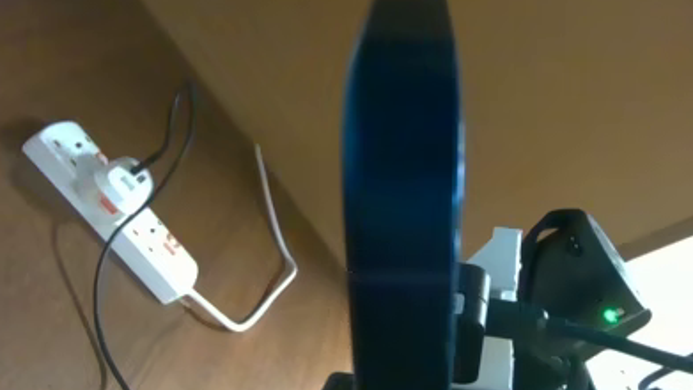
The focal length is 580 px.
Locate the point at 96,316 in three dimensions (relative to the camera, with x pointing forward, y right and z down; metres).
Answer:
(0.554, -0.225, 0.112)

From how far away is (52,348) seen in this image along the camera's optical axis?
501 millimetres

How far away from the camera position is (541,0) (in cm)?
80.8

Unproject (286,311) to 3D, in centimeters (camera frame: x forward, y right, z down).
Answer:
(82.6, -8.2, 16.5)

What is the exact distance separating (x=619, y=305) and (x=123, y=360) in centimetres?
45.4

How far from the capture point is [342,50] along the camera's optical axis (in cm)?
89.9

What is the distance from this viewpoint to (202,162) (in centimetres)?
83.9

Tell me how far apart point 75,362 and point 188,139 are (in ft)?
1.267

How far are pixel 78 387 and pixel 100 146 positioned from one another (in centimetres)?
27.9

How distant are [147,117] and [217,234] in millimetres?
173

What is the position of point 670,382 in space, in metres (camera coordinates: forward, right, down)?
(0.393, 0.241, 0.139)

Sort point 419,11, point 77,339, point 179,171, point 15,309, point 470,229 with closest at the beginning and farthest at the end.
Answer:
point 419,11 < point 15,309 < point 77,339 < point 179,171 < point 470,229

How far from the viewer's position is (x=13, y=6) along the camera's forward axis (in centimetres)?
67.7

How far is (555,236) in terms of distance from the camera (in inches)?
10.79

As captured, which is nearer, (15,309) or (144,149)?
(15,309)

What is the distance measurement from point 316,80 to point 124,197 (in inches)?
16.82

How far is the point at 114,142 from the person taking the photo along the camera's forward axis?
0.704 m

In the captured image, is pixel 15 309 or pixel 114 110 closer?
pixel 15 309

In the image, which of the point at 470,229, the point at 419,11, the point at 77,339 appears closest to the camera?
the point at 419,11

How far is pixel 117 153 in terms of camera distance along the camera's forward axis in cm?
69.5

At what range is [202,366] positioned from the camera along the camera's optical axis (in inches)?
24.87

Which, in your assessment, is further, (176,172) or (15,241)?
(176,172)

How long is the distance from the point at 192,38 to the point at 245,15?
0.095 meters
